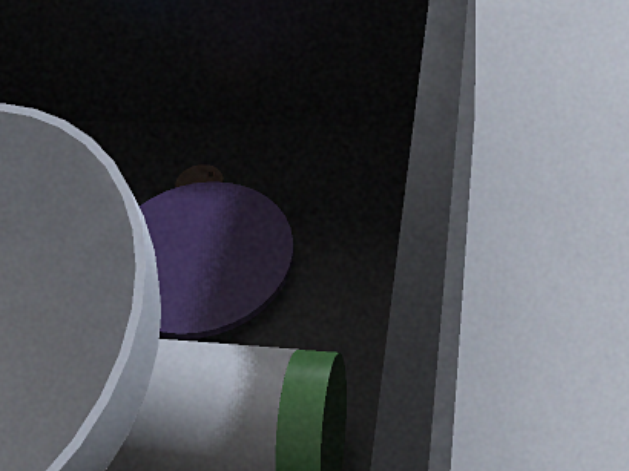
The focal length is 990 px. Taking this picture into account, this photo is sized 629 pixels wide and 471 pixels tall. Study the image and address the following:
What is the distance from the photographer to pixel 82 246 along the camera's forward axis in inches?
13.67

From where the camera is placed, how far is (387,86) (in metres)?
0.466

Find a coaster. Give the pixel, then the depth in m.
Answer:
[217, 256], 0.435 m

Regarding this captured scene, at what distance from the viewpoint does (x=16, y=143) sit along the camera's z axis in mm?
334

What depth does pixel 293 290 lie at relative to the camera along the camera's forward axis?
428mm

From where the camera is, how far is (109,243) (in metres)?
0.336

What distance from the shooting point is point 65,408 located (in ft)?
1.094

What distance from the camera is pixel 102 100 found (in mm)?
502

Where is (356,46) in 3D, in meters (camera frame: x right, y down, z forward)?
(0.019, -0.086, 0.450)

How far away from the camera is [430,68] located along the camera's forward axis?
1.097 feet
